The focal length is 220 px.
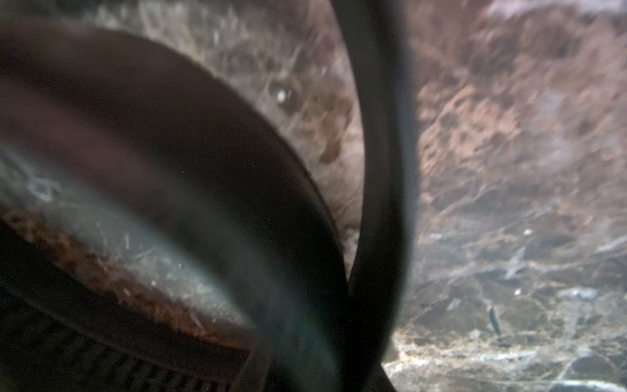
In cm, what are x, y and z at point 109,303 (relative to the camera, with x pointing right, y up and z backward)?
(-8.9, -4.2, -9.6)

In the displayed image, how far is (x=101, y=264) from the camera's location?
0.087 meters

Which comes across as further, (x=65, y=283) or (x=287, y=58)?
(x=65, y=283)

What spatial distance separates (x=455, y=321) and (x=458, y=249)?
0.034 meters

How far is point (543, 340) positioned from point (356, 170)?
11.3cm

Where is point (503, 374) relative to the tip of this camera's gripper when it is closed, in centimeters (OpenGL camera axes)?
(9.2, -2.7, -0.9)

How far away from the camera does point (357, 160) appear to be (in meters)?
0.070

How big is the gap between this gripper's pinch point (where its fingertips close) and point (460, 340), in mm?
66

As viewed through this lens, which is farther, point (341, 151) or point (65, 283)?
point (65, 283)

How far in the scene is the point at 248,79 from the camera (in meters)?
0.062

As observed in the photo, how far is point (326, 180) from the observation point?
72mm

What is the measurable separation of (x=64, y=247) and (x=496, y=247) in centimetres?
16.2

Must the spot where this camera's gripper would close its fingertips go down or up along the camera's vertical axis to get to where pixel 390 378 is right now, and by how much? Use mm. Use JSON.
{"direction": "down", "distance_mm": 31}

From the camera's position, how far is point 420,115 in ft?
0.212

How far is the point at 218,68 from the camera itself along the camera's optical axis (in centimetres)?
6.2

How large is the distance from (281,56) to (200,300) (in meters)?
0.091

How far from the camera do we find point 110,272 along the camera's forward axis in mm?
88

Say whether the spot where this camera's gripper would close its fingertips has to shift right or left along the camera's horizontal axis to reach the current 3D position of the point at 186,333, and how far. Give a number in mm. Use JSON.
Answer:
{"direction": "left", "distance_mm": 59}

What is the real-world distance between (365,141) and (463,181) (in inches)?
1.38

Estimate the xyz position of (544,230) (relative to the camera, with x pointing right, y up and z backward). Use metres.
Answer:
(0.083, -0.010, -0.077)

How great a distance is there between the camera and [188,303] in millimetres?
93

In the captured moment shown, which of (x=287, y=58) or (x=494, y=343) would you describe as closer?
(x=287, y=58)

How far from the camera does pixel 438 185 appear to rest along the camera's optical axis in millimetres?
72

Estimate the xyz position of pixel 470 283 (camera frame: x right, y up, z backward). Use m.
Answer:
(0.063, -0.030, -0.086)

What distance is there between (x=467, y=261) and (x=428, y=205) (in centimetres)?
2.8
